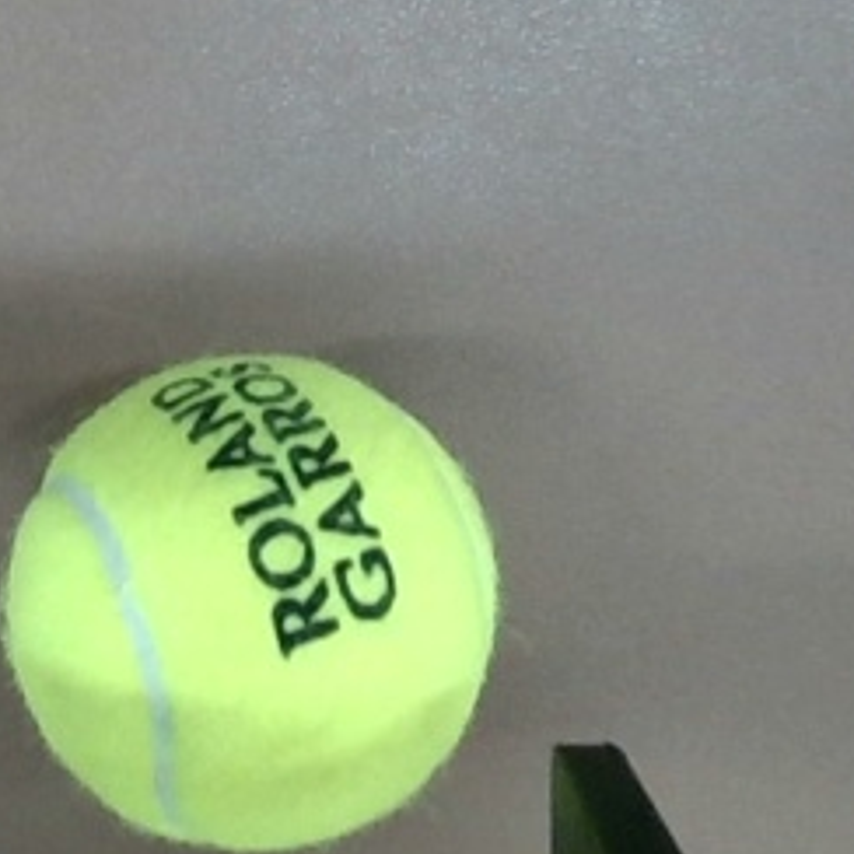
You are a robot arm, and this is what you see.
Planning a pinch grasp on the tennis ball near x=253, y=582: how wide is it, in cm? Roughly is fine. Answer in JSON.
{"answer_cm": 7}

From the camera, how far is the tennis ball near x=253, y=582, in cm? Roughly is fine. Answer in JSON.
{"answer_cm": 16}

